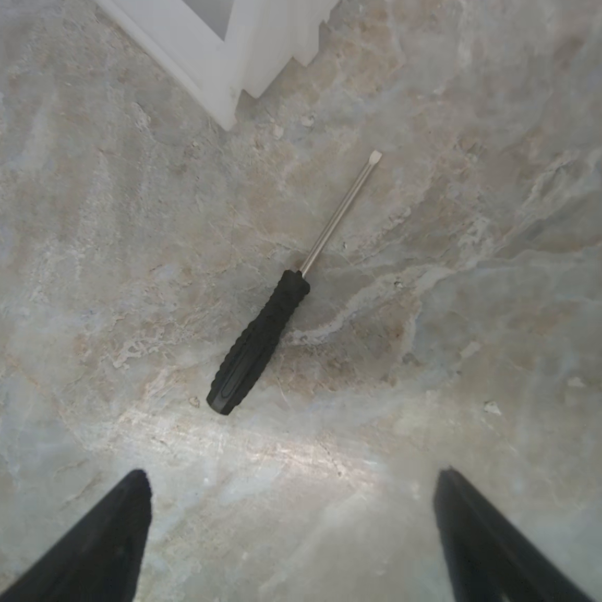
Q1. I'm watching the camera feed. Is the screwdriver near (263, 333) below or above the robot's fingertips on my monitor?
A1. above

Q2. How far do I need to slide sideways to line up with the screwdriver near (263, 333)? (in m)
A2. left 0.023 m

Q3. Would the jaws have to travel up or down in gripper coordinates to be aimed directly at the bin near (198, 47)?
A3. up

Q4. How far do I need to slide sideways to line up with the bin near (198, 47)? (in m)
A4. left 0.046 m

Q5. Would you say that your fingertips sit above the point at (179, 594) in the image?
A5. yes

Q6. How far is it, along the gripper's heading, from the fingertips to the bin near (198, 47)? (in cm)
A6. 10.5 cm

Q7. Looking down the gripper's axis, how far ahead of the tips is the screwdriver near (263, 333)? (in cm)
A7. 8.2 cm

